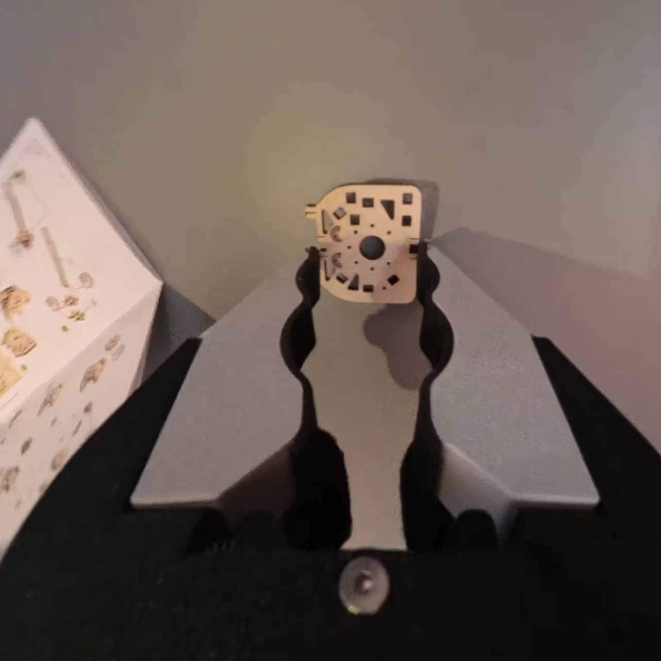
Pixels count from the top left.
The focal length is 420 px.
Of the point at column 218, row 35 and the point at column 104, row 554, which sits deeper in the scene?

point at column 218, row 35

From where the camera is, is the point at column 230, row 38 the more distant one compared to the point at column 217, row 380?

Yes.

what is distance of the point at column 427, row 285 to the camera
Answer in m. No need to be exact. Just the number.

0.12

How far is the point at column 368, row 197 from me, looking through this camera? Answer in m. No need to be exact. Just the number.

0.14

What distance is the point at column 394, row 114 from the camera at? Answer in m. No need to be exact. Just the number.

0.14

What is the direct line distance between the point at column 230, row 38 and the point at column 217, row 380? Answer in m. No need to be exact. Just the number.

0.13

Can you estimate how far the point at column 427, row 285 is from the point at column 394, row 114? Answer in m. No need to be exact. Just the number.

0.07

